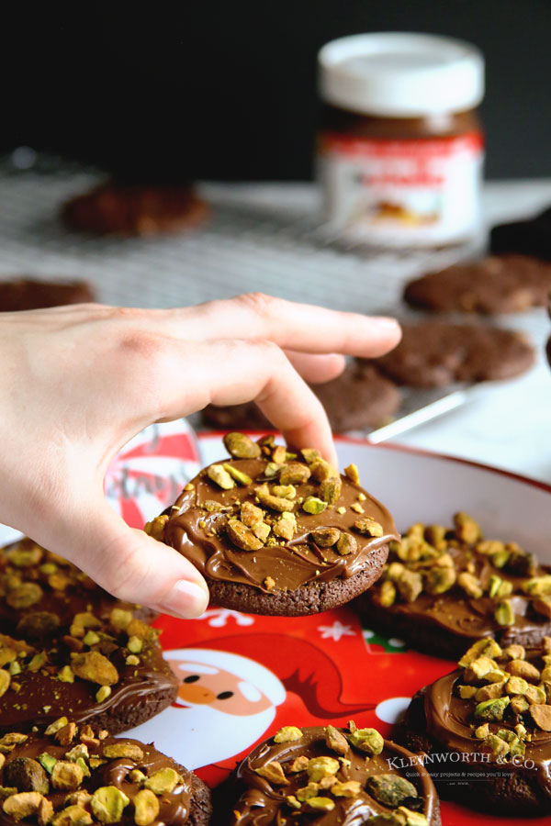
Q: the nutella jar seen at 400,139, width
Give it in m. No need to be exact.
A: 0.08 metres.
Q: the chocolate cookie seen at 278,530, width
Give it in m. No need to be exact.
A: 0.07 metres.
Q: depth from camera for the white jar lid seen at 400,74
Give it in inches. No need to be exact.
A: 28 inches.
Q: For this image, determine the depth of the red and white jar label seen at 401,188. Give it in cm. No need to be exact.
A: 74 centimetres.
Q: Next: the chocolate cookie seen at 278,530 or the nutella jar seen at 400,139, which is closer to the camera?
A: The chocolate cookie.
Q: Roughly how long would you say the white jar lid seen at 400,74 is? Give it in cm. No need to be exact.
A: 8 centimetres.
